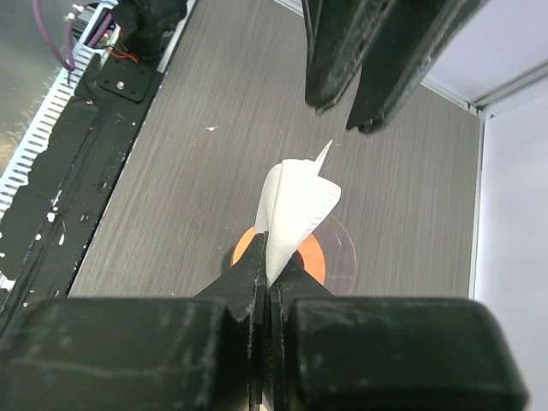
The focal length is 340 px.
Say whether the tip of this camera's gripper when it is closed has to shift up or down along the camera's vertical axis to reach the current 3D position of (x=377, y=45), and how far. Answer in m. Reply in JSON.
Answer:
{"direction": "up", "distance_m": 0.084}

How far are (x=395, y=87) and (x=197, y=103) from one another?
1.600ft

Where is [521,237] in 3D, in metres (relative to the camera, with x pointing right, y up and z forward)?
(0.493, -0.065, 0.666)

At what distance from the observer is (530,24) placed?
65.9 centimetres

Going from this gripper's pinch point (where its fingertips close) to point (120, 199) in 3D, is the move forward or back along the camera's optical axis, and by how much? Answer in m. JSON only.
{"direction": "forward", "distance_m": 0.336}

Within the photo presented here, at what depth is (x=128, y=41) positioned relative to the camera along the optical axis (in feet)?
1.635

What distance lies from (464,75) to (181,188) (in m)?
0.739

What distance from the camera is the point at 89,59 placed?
1.671ft

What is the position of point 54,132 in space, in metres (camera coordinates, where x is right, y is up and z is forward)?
(-0.312, 0.103, 0.469)

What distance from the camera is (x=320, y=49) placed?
0.412 ft

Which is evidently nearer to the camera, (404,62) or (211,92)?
(404,62)

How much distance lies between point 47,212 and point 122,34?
0.930 feet

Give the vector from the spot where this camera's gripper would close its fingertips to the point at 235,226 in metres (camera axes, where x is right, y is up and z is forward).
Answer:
(-0.062, -0.016, 0.390)

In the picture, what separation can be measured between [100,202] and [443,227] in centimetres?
65.1

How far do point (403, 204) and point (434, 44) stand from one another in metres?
0.599

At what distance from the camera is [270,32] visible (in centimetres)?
64.7

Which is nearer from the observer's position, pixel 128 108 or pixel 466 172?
pixel 128 108

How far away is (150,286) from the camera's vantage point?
47.5 cm

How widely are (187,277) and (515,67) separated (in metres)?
0.837

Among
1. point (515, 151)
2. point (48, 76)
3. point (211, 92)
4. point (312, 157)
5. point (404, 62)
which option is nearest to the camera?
point (404, 62)

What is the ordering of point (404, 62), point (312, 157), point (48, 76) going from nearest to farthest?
point (404, 62) < point (48, 76) < point (312, 157)

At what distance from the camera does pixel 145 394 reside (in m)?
0.029

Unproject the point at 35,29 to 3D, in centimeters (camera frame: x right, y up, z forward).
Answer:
(-35.3, 25.9, 48.9)

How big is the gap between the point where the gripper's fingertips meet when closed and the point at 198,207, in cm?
39.3

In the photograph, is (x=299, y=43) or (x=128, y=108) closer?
(x=128, y=108)

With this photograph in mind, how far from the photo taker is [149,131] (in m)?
0.521

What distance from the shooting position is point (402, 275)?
641 millimetres
